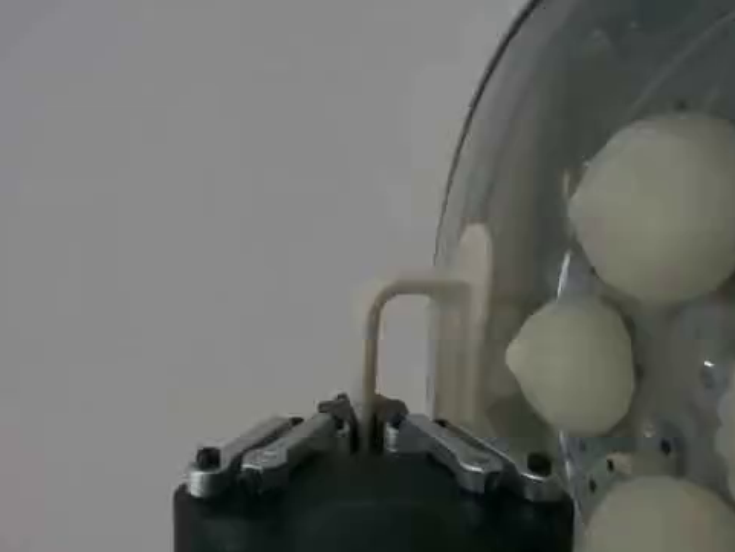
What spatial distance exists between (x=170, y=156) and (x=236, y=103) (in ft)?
0.264

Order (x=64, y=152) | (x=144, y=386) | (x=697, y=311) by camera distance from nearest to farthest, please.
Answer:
(x=697, y=311) < (x=64, y=152) < (x=144, y=386)

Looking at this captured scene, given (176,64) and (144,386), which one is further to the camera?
(144,386)

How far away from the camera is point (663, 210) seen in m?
0.196

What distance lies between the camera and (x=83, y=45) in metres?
0.445

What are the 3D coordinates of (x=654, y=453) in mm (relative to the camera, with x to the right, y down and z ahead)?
(133, 83, 242)

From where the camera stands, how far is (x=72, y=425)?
49.4cm

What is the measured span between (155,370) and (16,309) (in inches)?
5.79

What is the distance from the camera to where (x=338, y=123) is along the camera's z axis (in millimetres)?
484

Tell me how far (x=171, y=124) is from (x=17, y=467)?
383 mm

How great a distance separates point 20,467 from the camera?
0.492 m

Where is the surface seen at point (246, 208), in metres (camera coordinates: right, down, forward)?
(-0.118, -0.066, 0.486)

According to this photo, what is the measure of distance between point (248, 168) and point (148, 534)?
39.9 centimetres

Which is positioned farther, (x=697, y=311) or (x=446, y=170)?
(x=446, y=170)

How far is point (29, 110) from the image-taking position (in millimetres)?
447

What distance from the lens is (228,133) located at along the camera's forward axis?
472mm

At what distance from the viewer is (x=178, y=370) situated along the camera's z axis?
0.502m

